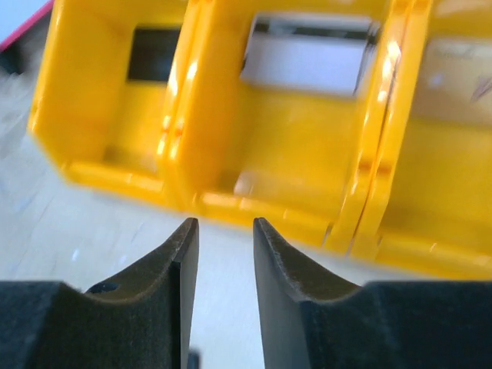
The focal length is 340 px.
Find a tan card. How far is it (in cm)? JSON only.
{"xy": [482, 88], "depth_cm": 22.0}
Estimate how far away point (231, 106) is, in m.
0.26
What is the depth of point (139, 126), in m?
0.30
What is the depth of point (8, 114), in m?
0.36
